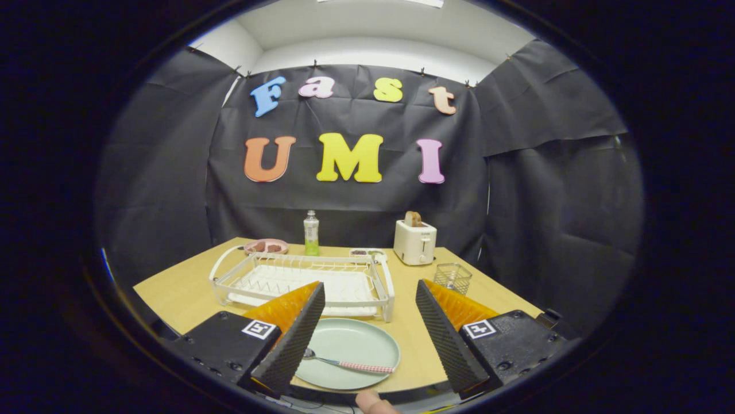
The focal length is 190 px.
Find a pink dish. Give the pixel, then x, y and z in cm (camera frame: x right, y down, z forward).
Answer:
(269, 246), at (-45.9, 17.9, 71.8)

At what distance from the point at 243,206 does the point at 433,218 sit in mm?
1098

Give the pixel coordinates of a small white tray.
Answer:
(368, 252)

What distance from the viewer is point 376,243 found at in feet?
3.260

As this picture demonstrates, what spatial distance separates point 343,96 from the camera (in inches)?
35.69

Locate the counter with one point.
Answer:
[178, 293]

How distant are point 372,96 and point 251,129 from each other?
0.780 metres

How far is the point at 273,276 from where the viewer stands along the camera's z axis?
0.462 m

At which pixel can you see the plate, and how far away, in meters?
(356, 345), 0.242 meters

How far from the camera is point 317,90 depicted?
34.31 inches

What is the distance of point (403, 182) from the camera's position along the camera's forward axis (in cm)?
98.7

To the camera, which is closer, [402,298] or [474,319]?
[474,319]

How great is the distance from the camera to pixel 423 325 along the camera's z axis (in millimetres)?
311

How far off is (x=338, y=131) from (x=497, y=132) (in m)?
0.976

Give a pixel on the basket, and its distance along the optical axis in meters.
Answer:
(452, 276), 0.407 meters

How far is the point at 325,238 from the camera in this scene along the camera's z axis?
3.137ft

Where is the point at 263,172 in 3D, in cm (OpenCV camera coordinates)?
(-60.3, -25.1, 87.4)

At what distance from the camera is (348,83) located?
90.0cm

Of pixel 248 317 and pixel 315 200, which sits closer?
pixel 248 317

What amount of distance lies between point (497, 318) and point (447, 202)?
1045mm

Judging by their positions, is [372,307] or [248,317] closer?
[248,317]

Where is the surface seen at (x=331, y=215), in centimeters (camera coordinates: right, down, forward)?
(-21.9, 2.1, 95.4)

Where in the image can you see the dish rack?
[299, 275]
